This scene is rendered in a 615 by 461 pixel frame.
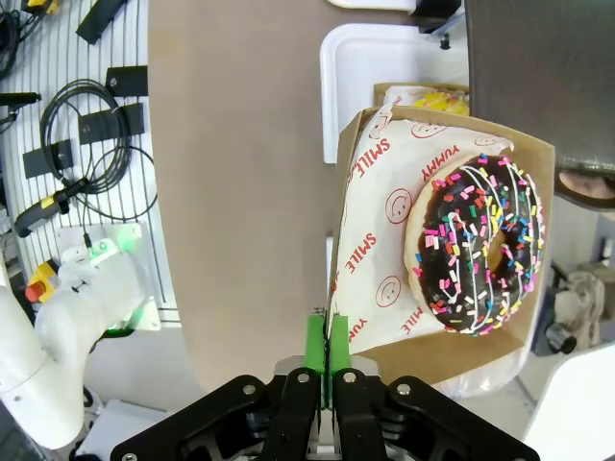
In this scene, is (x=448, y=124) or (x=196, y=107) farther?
(x=196, y=107)

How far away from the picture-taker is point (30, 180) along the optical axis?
1.977 ft

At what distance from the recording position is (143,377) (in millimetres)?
1682

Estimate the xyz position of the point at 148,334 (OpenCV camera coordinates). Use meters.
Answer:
(-0.810, 0.486, 1.588)

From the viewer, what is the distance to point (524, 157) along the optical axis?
0.179 metres

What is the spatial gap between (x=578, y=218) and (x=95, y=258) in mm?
1840

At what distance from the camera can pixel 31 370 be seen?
317mm

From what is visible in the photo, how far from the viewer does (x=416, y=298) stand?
0.534 ft

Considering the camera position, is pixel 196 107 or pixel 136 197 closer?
pixel 196 107

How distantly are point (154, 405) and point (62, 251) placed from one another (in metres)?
1.503

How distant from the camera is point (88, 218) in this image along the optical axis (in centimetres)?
63.5

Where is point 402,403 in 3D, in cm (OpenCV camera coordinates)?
(2.7, 4.7, 8.9)

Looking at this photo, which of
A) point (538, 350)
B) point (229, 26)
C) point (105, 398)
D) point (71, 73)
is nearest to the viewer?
point (229, 26)

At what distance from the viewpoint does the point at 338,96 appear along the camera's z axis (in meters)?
0.424

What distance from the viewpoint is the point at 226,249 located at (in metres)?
0.499

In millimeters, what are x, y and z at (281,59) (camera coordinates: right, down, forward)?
(-36, -238, 417)

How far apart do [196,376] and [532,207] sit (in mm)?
590

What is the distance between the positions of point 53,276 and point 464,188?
0.832m

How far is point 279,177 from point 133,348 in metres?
1.603

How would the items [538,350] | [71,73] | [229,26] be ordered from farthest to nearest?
1. [538,350]
2. [71,73]
3. [229,26]

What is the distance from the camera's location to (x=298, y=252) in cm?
49.9

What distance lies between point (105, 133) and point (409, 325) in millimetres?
646
